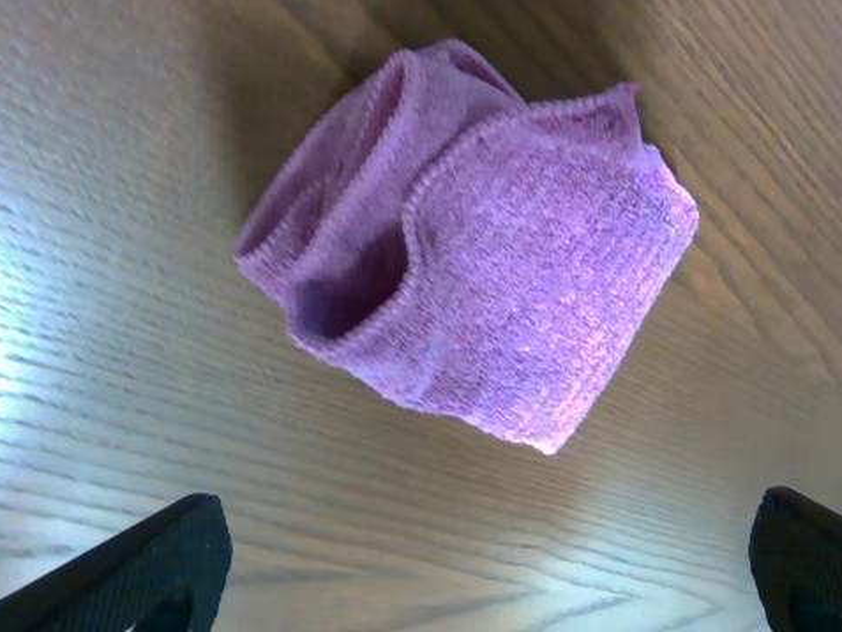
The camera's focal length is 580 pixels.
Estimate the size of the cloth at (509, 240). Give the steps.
Real span ≈ 13.8 cm
Opposite edges: (317, 127), (642, 319)
Apparent span = sqrt((642 - 317)^2 + (319 - 127)^2) = 377 px
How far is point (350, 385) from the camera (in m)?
0.224
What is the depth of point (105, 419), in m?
0.187
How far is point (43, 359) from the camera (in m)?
0.173
